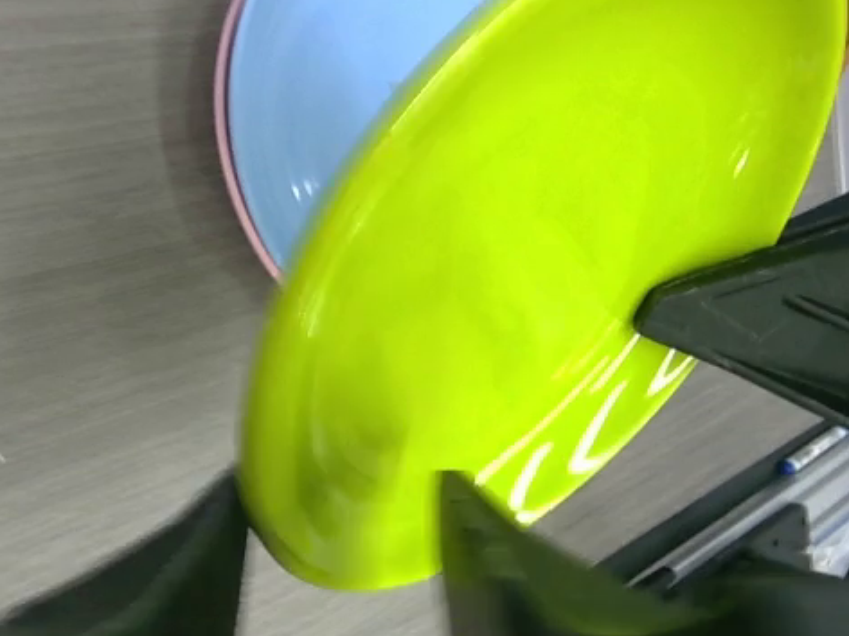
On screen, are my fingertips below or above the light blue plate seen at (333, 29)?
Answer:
The fingertips appear below the light blue plate seen at (333, 29) in the image.
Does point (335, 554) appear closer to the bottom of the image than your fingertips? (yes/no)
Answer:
Yes.
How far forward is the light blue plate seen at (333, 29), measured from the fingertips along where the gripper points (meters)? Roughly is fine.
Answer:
0.22 m in the pointing direction.
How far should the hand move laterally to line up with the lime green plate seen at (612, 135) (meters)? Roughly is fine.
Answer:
Best guess: 0.05 m right.
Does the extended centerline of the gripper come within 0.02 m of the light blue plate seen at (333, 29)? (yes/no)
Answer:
yes
